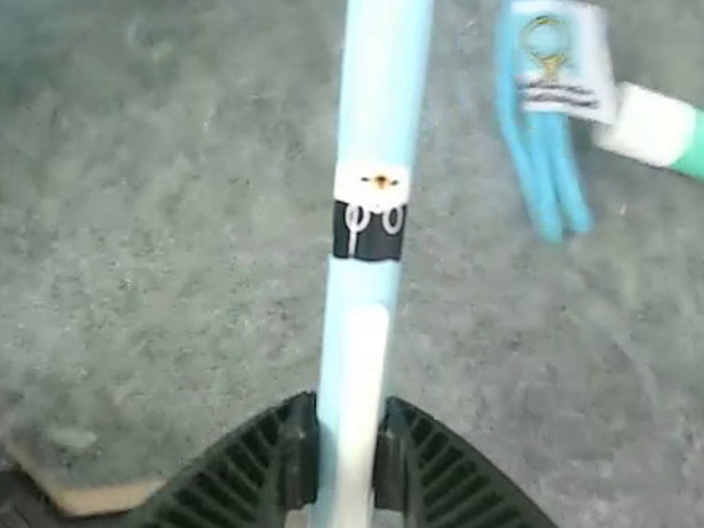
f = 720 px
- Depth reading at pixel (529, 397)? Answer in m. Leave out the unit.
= 0.236
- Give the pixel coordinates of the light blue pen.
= (379, 128)
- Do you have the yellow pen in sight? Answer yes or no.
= No.
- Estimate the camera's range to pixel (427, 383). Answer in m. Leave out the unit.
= 0.235
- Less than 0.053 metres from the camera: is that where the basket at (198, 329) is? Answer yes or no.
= Can't see any basket.
